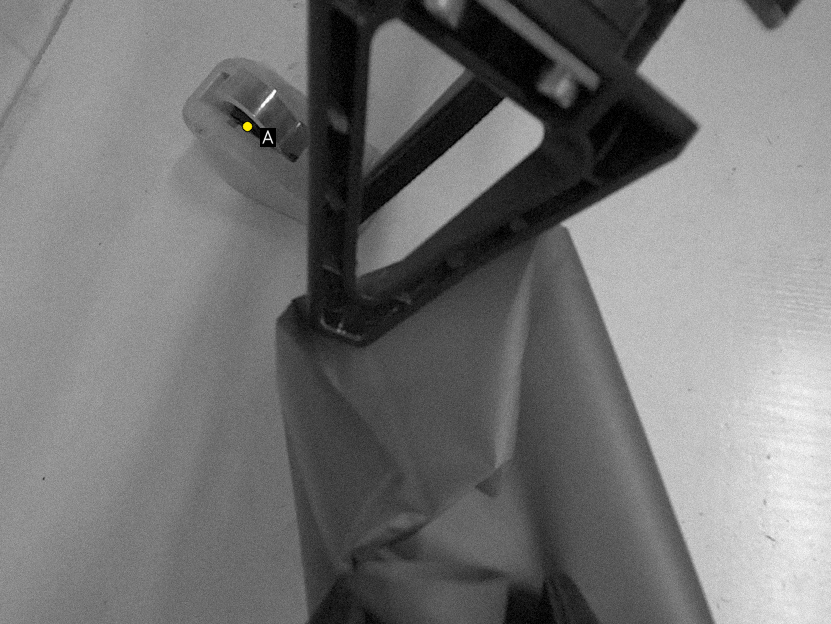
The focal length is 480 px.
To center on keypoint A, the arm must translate left.
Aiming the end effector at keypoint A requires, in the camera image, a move up.
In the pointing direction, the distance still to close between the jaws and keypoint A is 229mm.
